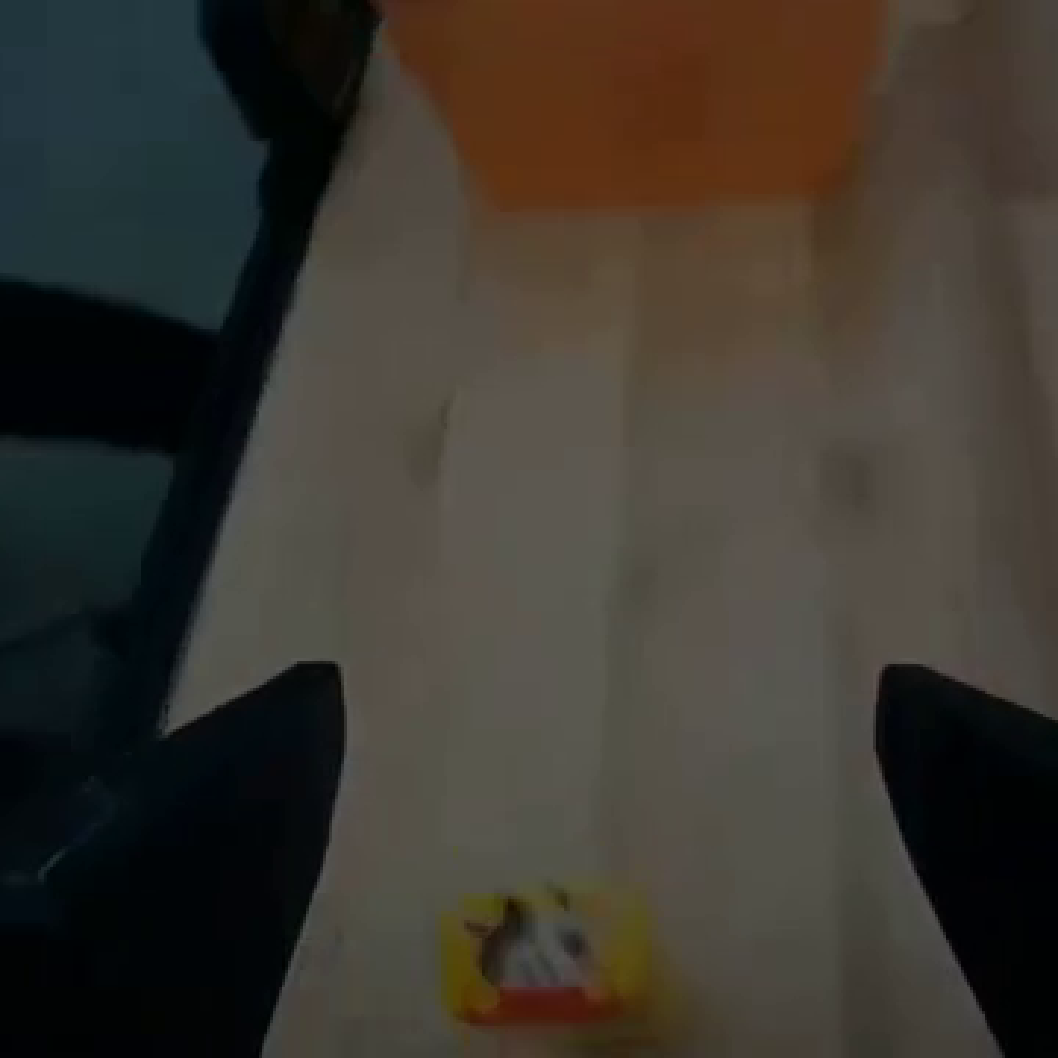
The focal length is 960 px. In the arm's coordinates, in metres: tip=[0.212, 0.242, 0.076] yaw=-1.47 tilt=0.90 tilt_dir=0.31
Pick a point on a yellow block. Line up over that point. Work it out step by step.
Yellow block: pixel (542, 956)
Going straight down, the gripper lands at: (695, 851)
Offset right in the picture ≈ -0.013 m
Offset up in the picture ≈ -0.026 m
Picture right, in the arm's axes = (cos(yaw), sin(yaw)) = (cos(-1.47), sin(-1.47)) = (0.101, -0.995)
Picture up, in the arm's axes = (-sin(yaw), cos(yaw)) = (0.995, 0.101)
Move = offset right * picture right + offset up * picture up = -0.013 * (0.101, -0.995) + (-0.026) * (0.995, 0.101) = (-0.027, 0.010) m
Goal = tip + move = (0.212, 0.242) + (-0.027, 0.010) = (0.185, 0.252) m
Distance to move = sqrt((-0.027)^2 + 0.010^2) = 0.029 m
Lined up before the move (within 0.02 m)? 0.029 >= 0.02, so no
